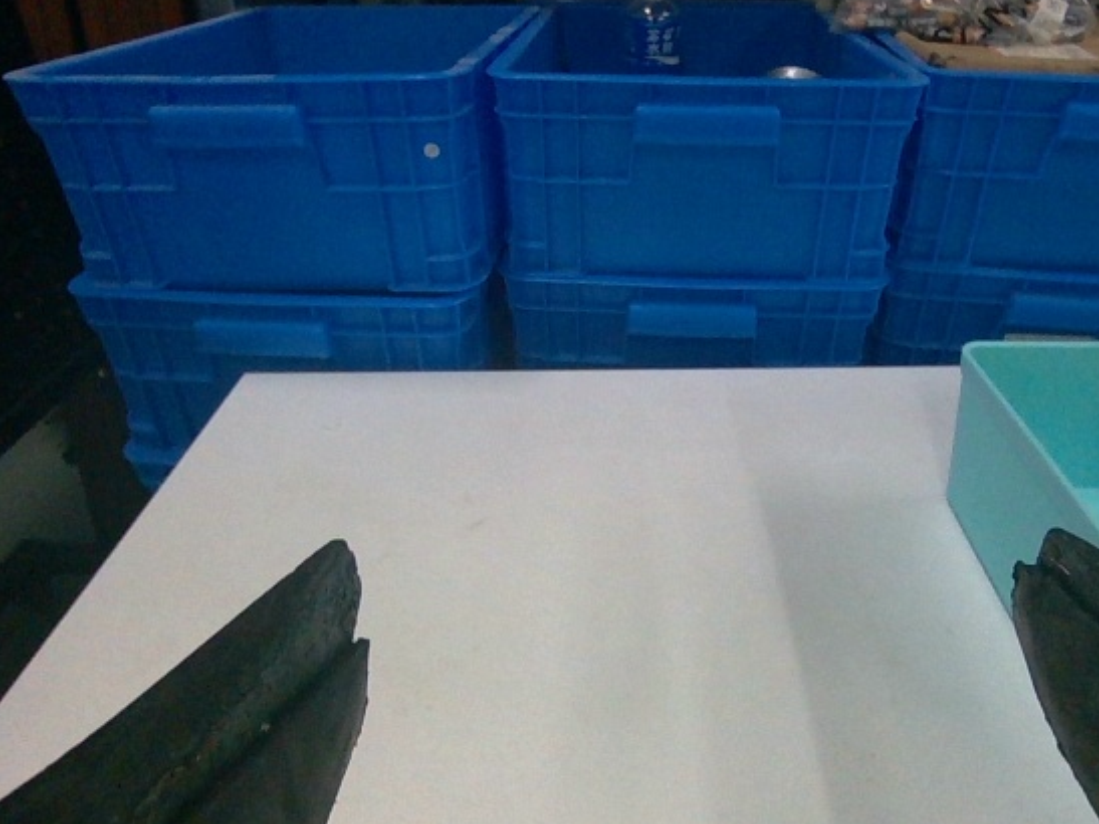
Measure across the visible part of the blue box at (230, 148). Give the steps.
Real span ≈ 31.3 cm
Opposite edges: (47, 148), (497, 148)
Span in the image = 497 - 47 = 450 px
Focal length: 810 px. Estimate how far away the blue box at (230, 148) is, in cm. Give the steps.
Distance from the camera = focal length × real span / span in the image = 810 × 31.3 / 450 = 56.3 cm
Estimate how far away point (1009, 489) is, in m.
0.40
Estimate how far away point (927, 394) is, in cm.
60.1
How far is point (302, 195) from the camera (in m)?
0.57
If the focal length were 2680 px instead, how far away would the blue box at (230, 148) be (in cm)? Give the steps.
Distance from the camera = focal length × real span / span in the image = 2680 × 31.3 / 450 = 186.4 cm
